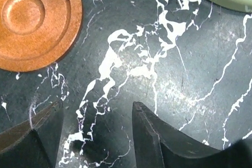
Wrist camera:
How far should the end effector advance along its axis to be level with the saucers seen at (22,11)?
About 0.109 meters along the axis.
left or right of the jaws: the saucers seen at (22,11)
Looks like left.
